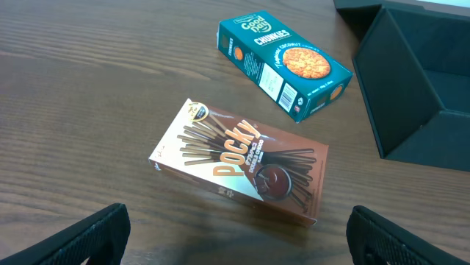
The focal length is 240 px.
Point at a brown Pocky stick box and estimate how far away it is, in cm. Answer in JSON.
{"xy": [248, 161], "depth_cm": 20.7}
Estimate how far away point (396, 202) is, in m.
0.23
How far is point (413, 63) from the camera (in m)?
0.23
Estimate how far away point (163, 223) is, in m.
0.19
